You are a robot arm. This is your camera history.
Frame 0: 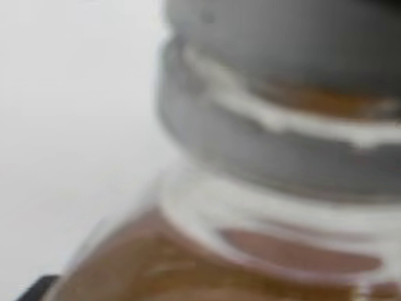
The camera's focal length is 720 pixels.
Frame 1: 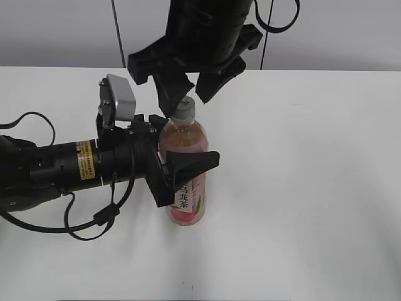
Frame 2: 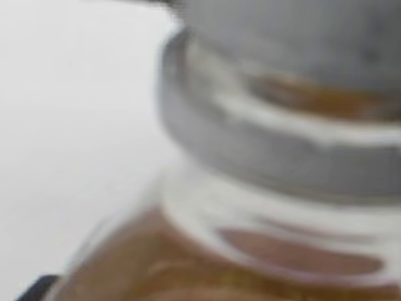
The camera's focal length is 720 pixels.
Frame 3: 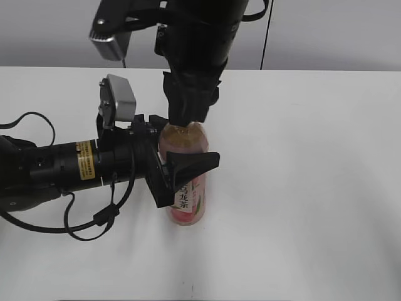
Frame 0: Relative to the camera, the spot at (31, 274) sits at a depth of 320 mm.
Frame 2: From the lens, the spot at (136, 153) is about 416 mm away.
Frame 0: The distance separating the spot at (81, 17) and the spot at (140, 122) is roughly 189 mm.
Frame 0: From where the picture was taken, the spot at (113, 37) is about 567 mm away.
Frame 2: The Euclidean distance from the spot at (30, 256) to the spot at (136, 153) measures 104 mm.
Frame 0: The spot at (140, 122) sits 450 mm from the camera.
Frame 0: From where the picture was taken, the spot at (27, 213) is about 358 mm away.
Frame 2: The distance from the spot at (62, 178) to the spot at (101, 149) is 38 mm.
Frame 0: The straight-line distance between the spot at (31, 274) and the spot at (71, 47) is 258 mm.
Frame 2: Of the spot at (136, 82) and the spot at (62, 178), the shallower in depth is the spot at (62, 178).
